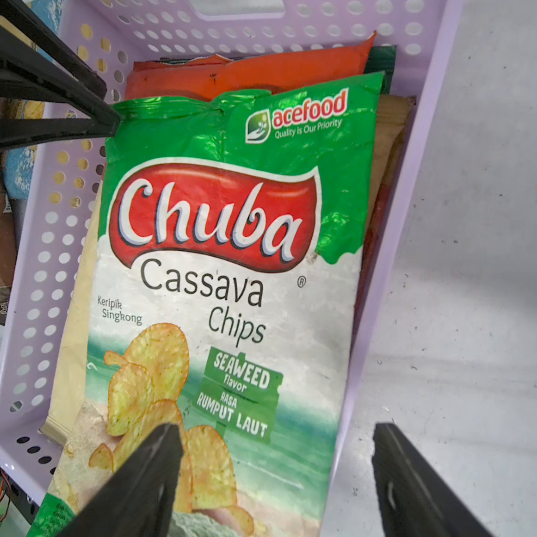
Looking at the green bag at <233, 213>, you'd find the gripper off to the right in this shot.
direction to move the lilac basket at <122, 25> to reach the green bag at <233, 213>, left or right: right
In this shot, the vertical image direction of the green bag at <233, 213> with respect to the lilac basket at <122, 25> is down.
